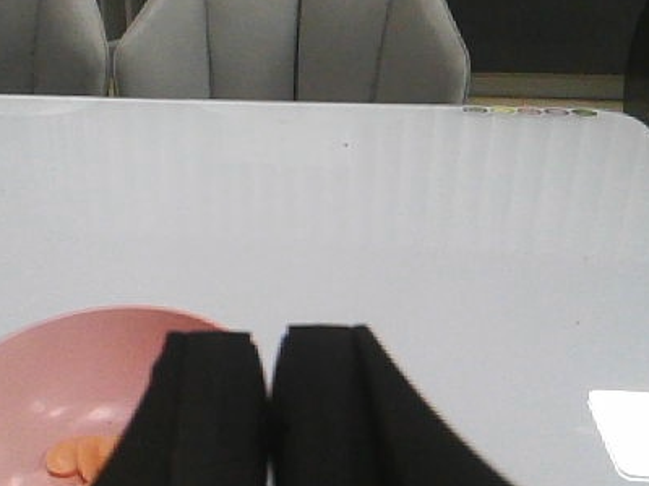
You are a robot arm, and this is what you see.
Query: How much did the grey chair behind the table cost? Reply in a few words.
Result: Can't tell from the photo.
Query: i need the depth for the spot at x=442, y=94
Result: about 44.6 inches
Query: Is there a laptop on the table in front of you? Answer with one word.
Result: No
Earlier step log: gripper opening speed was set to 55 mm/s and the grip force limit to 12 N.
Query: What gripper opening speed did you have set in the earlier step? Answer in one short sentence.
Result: The gripper opening speed was set to 55 mm/s.
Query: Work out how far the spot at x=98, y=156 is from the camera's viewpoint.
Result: about 29.8 inches
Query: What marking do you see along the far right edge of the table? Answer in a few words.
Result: A row of small coloured ovals
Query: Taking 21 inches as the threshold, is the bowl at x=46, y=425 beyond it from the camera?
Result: nope
